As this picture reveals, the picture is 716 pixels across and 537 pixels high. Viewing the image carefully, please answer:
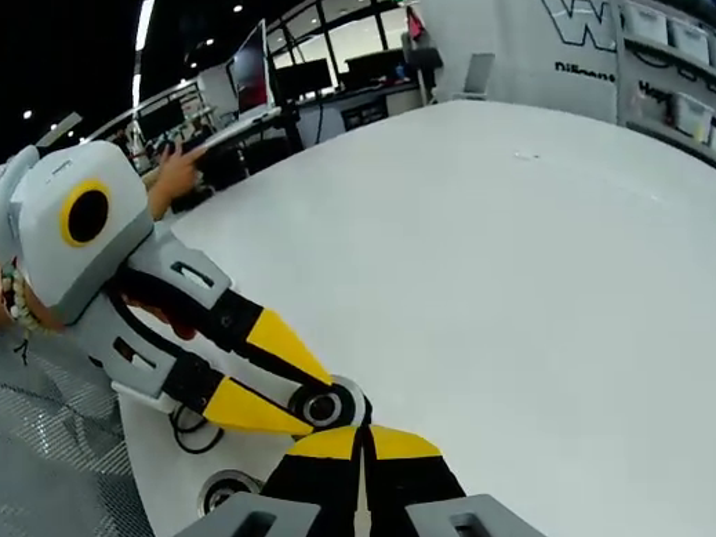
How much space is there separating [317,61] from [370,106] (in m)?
0.755

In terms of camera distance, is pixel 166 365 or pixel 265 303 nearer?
pixel 166 365

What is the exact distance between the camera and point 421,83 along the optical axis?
6.001ft

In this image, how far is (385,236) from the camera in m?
0.262

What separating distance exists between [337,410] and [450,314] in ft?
0.312

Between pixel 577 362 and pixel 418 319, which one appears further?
pixel 418 319

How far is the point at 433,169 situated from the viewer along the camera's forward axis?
1.178ft

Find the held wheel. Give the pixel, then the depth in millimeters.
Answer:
(322, 409), 130 millimeters

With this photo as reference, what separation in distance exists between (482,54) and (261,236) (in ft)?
6.365

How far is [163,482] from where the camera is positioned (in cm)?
12.0

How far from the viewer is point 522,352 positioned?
143 mm

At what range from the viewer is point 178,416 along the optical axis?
0.159m

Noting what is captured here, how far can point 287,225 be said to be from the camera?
0.328m

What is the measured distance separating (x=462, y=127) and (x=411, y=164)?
21.6 centimetres

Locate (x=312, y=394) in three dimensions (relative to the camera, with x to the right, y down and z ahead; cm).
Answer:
(-2.3, 6.3, 13.6)

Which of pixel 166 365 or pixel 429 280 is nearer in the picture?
pixel 166 365

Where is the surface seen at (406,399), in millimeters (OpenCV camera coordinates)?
(25, 69, 142)

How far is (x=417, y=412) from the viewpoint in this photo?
0.136 m
